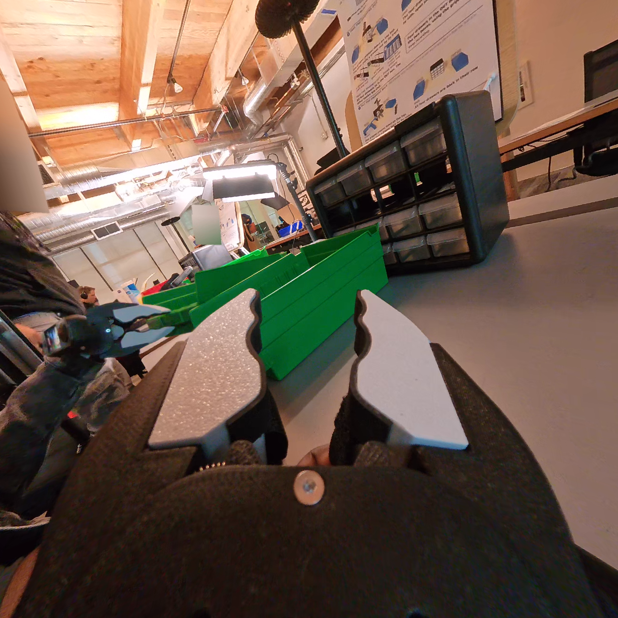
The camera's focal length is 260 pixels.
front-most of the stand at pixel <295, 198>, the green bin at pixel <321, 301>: The green bin.
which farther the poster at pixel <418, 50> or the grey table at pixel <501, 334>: The poster.
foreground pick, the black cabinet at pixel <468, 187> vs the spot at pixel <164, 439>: The spot at pixel <164, 439>.
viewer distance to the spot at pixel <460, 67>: 44.6 cm.
